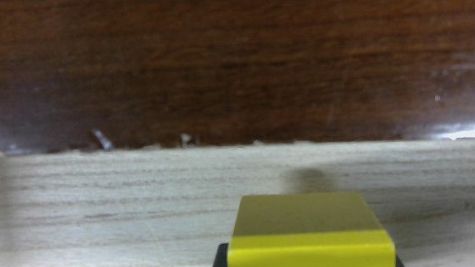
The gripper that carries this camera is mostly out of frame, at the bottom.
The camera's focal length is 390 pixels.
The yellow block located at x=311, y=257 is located 4cm from the end effector's fingertips.
